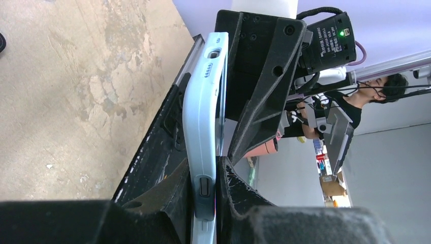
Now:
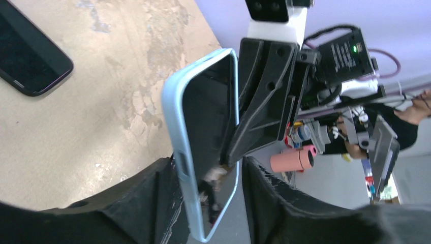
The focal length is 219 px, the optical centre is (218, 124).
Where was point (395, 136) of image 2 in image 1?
[351, 121]
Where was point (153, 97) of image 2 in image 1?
[114, 83]
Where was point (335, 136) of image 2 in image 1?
[294, 120]
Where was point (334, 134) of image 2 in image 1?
[292, 118]
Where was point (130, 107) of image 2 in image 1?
[87, 94]
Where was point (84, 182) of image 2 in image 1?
[32, 188]
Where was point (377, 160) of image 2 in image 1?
[333, 143]
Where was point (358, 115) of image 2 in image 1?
[318, 101]
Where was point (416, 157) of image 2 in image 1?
[356, 136]
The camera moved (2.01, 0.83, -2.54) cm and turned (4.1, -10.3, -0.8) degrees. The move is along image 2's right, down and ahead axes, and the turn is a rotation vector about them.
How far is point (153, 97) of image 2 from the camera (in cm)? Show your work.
Same point in image 1: (114, 83)
Lens distortion: small
Corrected for the turn = (114, 83) rotated by (-4.1, 10.3, 0.8) degrees = (160, 100)
Shift in x = 160 - 153 = 7 px, too small to triangulate
Estimated depth ≈ 42.1 cm
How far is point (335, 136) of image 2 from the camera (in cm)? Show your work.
Same point in image 1: (294, 120)
Lens distortion: small
Corrected for the turn = (294, 120) rotated by (-4.1, 10.3, 0.8) degrees = (342, 137)
Shift in x = 342 - 335 = 7 px, too small to triangulate
Estimated depth ≈ 137.7 cm
